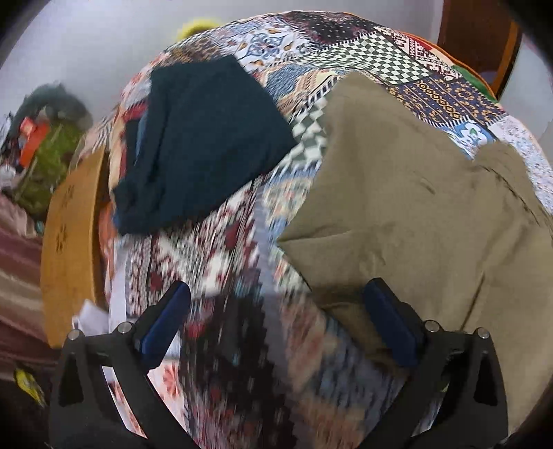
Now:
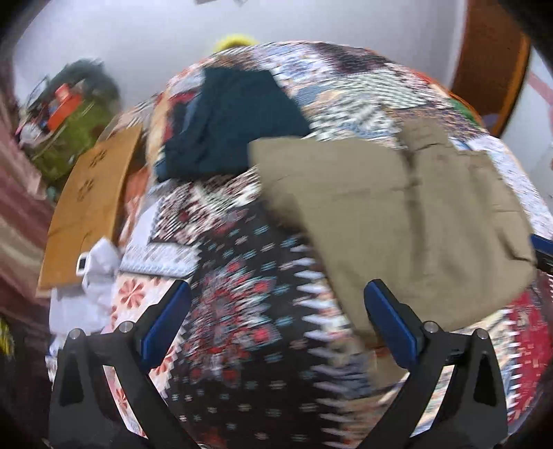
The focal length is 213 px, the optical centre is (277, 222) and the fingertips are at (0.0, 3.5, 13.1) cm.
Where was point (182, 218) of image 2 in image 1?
[155, 283]
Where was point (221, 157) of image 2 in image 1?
[182, 197]
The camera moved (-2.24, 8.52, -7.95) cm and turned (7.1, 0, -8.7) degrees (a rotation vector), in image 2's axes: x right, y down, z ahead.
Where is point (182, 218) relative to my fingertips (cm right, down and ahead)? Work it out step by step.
Match in image 1: (155, 283)
Lens distortion: too large to triangulate
Depth by eye ≈ 28.9 cm
Right of the camera ≈ -13.9 cm
Down from the camera ≈ -0.5 cm
Offset = (right, down, depth) - fingertips = (-13.9, -0.5, 28.9) - (0.0, 3.5, 13.1) = (-13.9, -4.0, 15.8) cm
Is that point where the fingertips would close? no
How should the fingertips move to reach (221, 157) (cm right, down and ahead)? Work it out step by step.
Match in image 1: (182, 197)
Lens distortion: small
Corrected for the turn = (182, 197) rotated by (-7.1, 0, 8.7) degrees = (186, 210)
Shift in y = 210 - 157 = 53 px
Pixels from centre = 210 - 222 = -12 px
Depth = (focal length × move down - pixels from centre × move ahead) / shift = (213 × 8.52 - (-12) × (-7.95)) / 53 = (1814.76 - 95.4) / 53 = 1719.36 / 53 = 32.4 cm
Right of the camera ≈ -9.0 cm
Down from the camera ≈ -10.4 cm
Offset = (right, down, depth) - fingertips = (-9.0, -10.4, 32.4) - (0.0, 3.5, 13.1) = (-9.0, -13.9, 19.3) cm
Is that point where the fingertips would close? no
